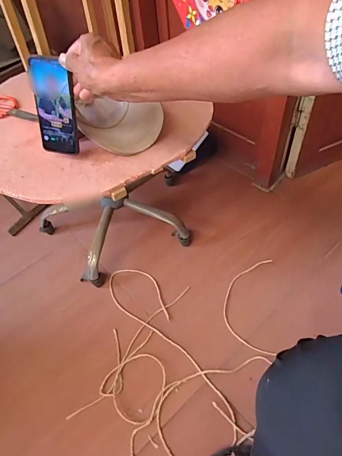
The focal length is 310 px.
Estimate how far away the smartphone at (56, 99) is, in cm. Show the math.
Edge pixels: (46, 57), (66, 154)
Real size across the line of sight ≈ 17.4 cm
Size in pixels = √((66 - 46)² + (154 - 57)²) = 99 px
Depth = focal length × real size / size in pixels = 310 × 17.4 / 99 = 54.5 cm
